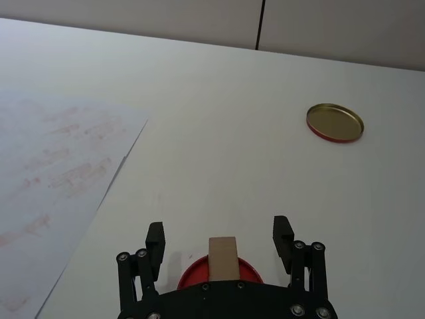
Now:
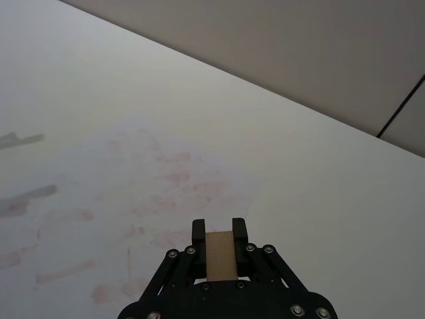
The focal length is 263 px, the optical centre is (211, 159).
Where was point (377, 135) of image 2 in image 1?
[255, 47]
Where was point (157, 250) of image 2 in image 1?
[55, 190]
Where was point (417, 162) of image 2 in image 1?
[289, 60]
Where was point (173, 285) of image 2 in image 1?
on the gripper
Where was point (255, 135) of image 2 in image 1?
[141, 76]
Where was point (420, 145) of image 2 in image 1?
[288, 46]
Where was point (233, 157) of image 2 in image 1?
[121, 98]
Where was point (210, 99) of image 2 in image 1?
[90, 58]
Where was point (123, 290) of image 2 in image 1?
[26, 230]
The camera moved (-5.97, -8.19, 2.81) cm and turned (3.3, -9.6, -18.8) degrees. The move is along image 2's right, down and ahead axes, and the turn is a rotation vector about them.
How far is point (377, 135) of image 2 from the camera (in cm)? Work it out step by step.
In image 1: (255, 47)
Lens distortion: small
Without the rotation = (255, 47) rotated by (-3.3, 9.6, 18.8) degrees = (333, 87)
Disparity in y = 87 − 135 = -48 px
Pixels from centre = 87 − 159 = -72 px
Depth = (focal length × move down − pixels from centre × move ahead) / disparity = (263 × (-8.19) − (-72) × 2.81) / (-48) = (-2153.97 − (-202.32)) / (-48) = -1951.65 / (-48) = 40.7 cm
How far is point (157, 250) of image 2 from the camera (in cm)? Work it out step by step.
In image 1: (55, 190)
Lens distortion: small
Without the rotation = (55, 190) rotated by (-3.3, 9.6, 18.8) degrees = (105, 161)
Disparity in y = 161 − 250 = -89 px
Pixels from centre = 161 − 159 = 2 px
Depth = (focal length × move down − pixels from centre × move ahead) / disparity = (263 × (-8.19) − 2 × 2.81) / (-89) = (-2153.97 − 5.62) / (-89) = -2159.59 / (-89) = 24.3 cm
